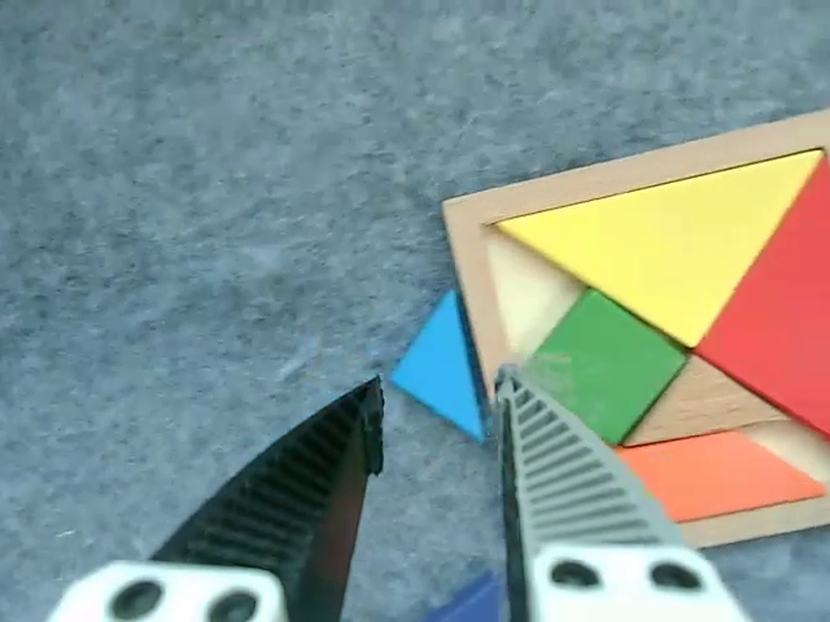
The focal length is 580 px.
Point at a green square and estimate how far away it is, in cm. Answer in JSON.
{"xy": [603, 362], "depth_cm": 17.4}
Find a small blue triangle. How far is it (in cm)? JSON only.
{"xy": [433, 372], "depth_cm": 18.0}
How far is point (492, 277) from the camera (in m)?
0.176
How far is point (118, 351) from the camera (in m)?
0.189
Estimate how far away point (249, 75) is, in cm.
17.9
